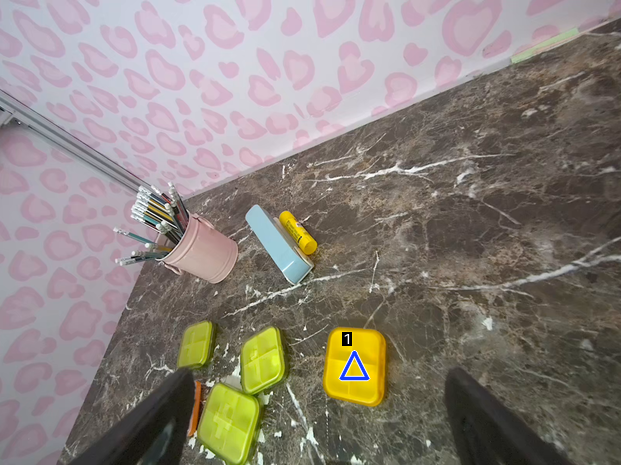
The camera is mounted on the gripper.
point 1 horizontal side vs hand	right
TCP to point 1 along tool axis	5 inches
